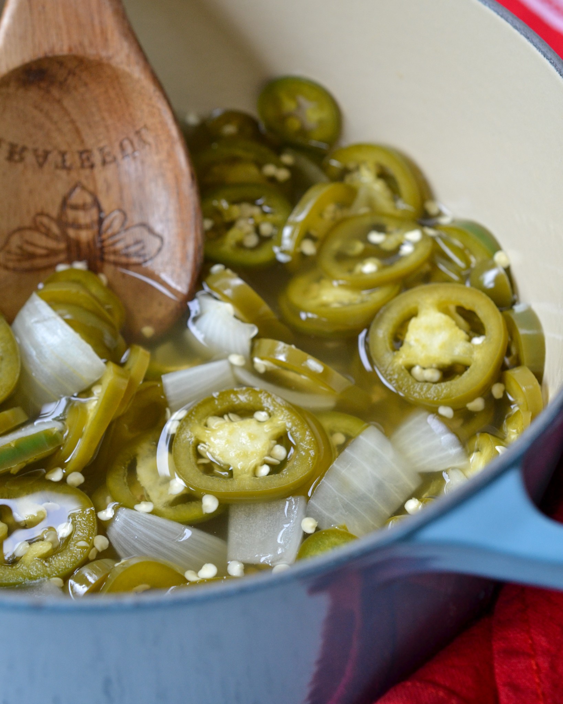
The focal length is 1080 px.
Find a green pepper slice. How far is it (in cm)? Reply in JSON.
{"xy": [244, 447], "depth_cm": 21.6}
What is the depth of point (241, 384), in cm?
23.3
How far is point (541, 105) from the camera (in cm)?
21.9
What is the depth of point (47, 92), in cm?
24.0
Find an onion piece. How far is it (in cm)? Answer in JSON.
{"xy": [165, 541], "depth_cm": 20.6}
